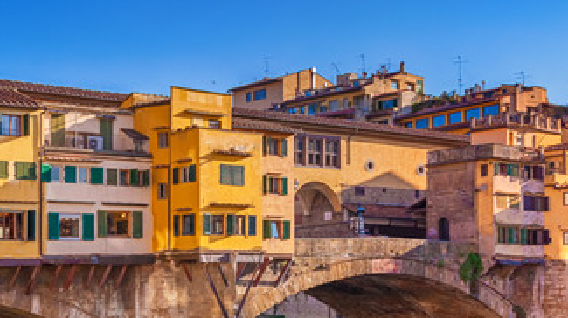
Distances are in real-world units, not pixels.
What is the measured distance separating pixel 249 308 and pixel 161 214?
19.6ft

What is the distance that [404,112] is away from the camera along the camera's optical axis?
7820 centimetres

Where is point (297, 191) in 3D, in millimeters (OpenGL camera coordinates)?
(795, -1946, -54674)

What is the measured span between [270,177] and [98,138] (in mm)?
7925

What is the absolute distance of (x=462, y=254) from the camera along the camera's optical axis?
52114 millimetres

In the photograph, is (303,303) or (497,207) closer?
(497,207)

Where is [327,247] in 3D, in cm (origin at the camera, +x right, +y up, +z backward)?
(216, -444, -4599)

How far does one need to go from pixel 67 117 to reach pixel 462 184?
24663 mm

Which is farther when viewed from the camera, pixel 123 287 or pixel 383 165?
pixel 383 165

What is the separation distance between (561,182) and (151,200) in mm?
28071

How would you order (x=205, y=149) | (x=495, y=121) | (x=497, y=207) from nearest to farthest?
(x=205, y=149) < (x=497, y=207) < (x=495, y=121)

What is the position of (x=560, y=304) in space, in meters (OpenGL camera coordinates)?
(15.90, -8.48, -53.85)

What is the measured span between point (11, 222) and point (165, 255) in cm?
675

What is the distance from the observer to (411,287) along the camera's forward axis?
175 ft

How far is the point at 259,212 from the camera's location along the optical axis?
39881mm

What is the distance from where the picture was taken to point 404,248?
49386 mm

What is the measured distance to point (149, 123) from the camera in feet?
132

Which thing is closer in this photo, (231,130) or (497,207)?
(231,130)

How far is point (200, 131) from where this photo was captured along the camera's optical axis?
37.7 m

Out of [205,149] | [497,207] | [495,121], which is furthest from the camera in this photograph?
[495,121]

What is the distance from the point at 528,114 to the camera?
6981cm

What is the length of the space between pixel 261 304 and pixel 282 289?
1.94 meters

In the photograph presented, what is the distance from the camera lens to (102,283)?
126 feet
